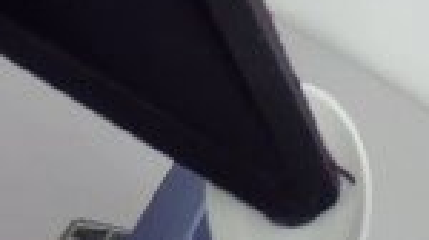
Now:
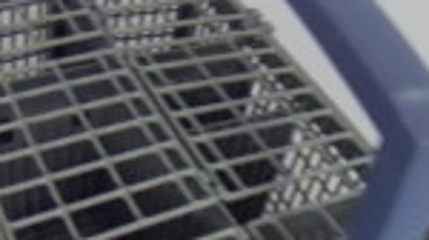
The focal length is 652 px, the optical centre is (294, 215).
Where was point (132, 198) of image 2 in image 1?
out of view
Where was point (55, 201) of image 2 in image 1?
out of view
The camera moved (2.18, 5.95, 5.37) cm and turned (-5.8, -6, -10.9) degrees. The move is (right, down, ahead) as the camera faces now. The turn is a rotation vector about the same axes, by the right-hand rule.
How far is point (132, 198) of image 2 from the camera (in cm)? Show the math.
Same point in image 1: out of view, so can't triangulate
Depth by eye ≈ 21.8 cm
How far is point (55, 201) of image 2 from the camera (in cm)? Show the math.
Same point in image 1: out of view, so can't triangulate
Depth by eye ≈ 20.4 cm
